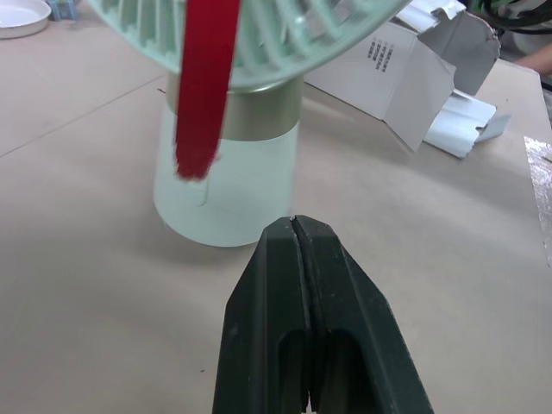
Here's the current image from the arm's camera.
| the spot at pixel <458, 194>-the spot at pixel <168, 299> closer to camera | spot at pixel <168, 299> |
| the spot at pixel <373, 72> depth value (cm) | 31.9 |
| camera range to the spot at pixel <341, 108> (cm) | 33.8 |
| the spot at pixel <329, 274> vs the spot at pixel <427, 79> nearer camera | spot at pixel <329, 274> |
